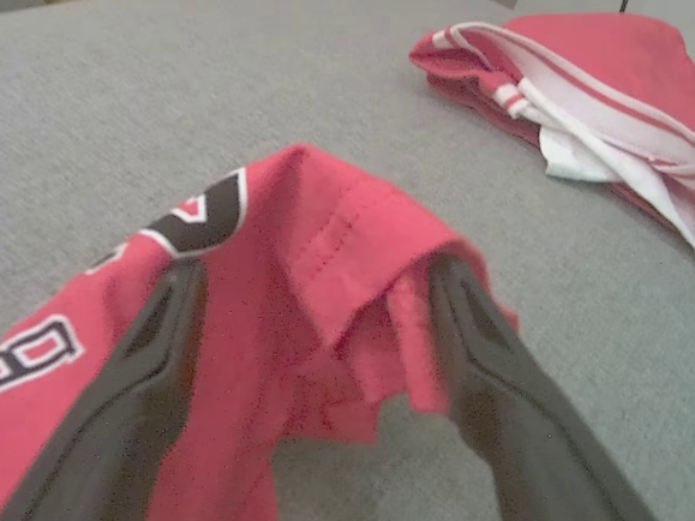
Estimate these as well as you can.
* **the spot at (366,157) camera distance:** 27.7 cm
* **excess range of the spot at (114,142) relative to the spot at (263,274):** 11.6 cm
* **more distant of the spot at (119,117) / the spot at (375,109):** the spot at (375,109)
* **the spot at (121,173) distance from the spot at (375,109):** 14.7 cm
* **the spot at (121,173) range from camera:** 22.4 cm
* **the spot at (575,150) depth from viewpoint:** 29.4 cm
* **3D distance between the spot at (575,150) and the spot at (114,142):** 21.8 cm
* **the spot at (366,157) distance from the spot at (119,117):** 11.4 cm
